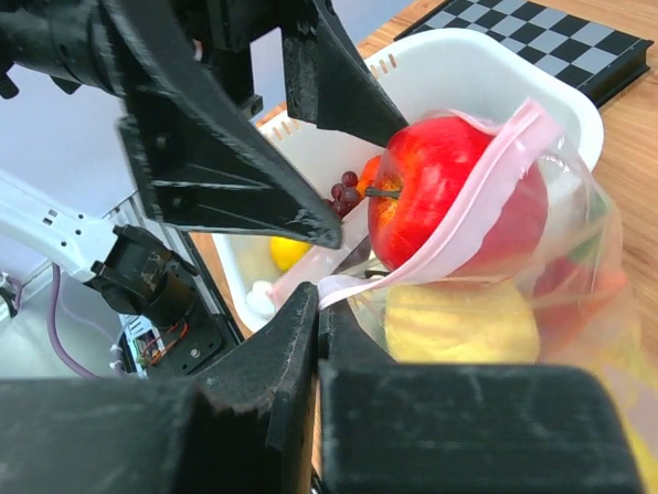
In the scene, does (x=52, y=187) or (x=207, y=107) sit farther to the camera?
(x=52, y=187)

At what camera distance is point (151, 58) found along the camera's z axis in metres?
0.152

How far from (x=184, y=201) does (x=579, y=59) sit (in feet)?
1.788

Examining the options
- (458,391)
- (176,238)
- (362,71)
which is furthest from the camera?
(176,238)

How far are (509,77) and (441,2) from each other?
17.00 inches

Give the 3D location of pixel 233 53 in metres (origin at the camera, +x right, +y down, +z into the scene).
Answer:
(-0.048, -0.098, 0.239)

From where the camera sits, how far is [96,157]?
2.553 feet

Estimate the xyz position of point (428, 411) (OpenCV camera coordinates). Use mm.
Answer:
(7, 11, 33)

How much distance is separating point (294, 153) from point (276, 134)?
34 millimetres

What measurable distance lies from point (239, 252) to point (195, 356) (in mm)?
177

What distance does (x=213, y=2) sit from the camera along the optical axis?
0.679 ft

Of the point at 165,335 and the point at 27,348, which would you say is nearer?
the point at 165,335

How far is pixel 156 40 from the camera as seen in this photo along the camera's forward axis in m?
0.153

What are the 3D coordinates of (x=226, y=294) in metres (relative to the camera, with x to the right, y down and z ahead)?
(-0.134, 0.062, 0.627)

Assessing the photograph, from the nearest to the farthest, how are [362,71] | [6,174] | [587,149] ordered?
[362,71] → [587,149] → [6,174]

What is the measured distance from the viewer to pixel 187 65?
163mm

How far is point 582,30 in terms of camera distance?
57.9cm

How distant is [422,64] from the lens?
0.531 meters

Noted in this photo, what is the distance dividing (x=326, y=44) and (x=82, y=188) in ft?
2.265

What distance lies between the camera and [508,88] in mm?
469

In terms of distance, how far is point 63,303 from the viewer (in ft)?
2.476

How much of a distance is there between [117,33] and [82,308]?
2.211 feet

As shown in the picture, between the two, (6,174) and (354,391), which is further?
(6,174)
